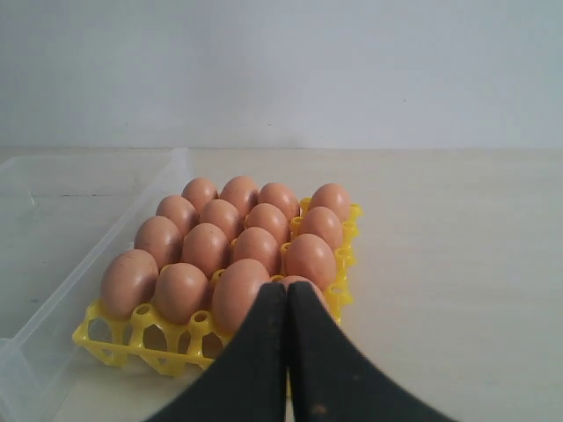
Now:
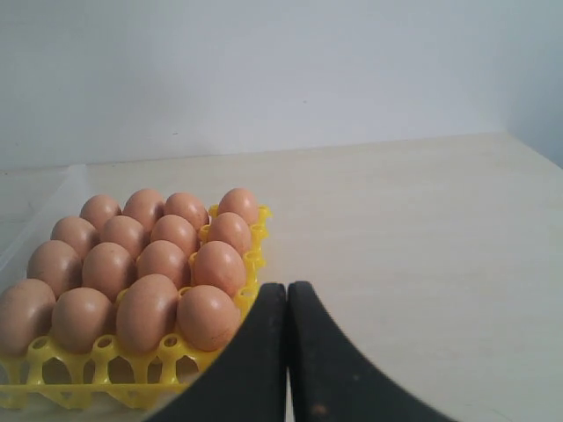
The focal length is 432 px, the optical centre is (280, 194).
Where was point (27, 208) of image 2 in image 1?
[135, 184]
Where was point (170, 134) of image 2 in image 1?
[265, 125]
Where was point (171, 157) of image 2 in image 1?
[264, 148]
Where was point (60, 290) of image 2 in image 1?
[162, 263]
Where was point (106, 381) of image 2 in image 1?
[199, 354]
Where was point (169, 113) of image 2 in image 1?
[266, 105]
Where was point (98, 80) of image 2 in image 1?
[204, 69]
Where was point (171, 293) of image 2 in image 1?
[264, 279]
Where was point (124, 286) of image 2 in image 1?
[220, 266]
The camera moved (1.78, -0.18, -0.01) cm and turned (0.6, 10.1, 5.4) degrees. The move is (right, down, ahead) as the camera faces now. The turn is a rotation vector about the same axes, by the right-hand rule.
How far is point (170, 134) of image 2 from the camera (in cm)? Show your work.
Match in image 1: (265, 125)
Lens distortion: small
With the camera's turn undone = (265, 125) rotated by (-0.6, -10.1, -5.4) degrees = (181, 133)
Parallax in x = 181 - 170 = 11 px
Pixels from centre = 181 - 280 = -99 px
Depth = (focal length · move right - pixels from centre · move ahead) / parallax = (432 · 1.78 - (-99) · (-0.01)) / 11 = (768.96 - 0.99) / 11 = 767.97 / 11 = 69.8 cm
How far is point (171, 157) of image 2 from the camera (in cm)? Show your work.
Match in image 1: (264, 148)
Lens distortion: small
With the camera's turn undone = (264, 148) rotated by (-0.6, -10.1, -5.4) degrees = (182, 157)
Parallax in x = 182 - 171 = 11 px
Pixels from centre = 182 - 280 = -98 px
Depth = (focal length · move right - pixels from centre · move ahead) / parallax = (432 · 1.78 - (-98) · (-0.01)) / 11 = (768.96 - 0.98) / 11 = 767.98 / 11 = 69.8 cm
